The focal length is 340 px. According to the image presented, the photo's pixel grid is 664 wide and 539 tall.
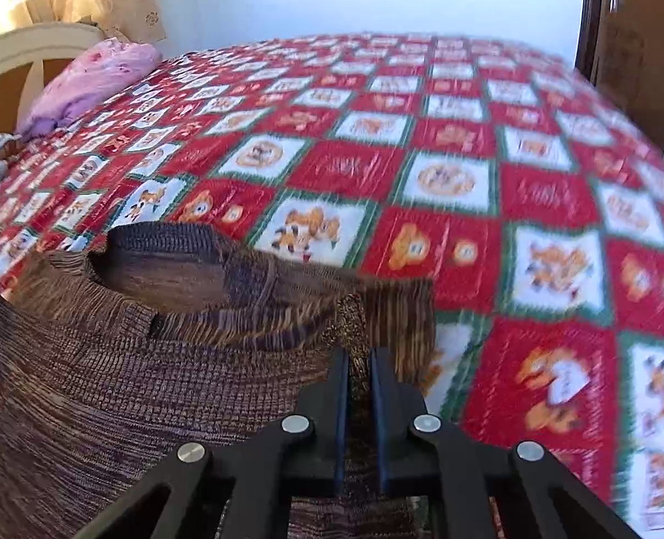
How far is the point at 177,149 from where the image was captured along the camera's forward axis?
40.2 cm

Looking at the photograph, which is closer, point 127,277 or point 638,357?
point 638,357

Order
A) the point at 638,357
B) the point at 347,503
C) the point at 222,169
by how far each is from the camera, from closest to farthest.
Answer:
the point at 347,503 < the point at 638,357 < the point at 222,169

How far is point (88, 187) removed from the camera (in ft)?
1.33

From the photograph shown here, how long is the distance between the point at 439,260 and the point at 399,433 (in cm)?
17.1

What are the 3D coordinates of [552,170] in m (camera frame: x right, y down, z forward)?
(0.221, -0.101, 0.279)

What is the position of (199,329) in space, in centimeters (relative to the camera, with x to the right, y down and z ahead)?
(-8.0, 3.6, 19.2)

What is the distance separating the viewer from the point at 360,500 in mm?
109

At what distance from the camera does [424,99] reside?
1.396 feet

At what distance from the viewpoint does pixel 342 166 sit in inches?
12.47

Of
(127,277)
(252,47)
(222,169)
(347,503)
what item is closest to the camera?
(347,503)

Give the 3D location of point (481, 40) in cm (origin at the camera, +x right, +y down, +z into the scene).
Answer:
(42.9, -68.3, 76.0)

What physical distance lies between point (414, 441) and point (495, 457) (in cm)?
1.9

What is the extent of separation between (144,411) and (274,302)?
0.334 ft

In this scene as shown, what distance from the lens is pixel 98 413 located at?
0.15m

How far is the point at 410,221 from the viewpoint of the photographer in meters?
0.26

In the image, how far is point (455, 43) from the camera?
28.62 inches

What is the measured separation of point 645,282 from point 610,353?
0.09 meters

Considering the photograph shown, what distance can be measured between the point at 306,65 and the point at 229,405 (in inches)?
27.72

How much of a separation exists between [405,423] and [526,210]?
0.788 ft

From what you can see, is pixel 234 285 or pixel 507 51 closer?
pixel 234 285

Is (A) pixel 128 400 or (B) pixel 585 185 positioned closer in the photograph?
(A) pixel 128 400

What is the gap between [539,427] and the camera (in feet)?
0.45
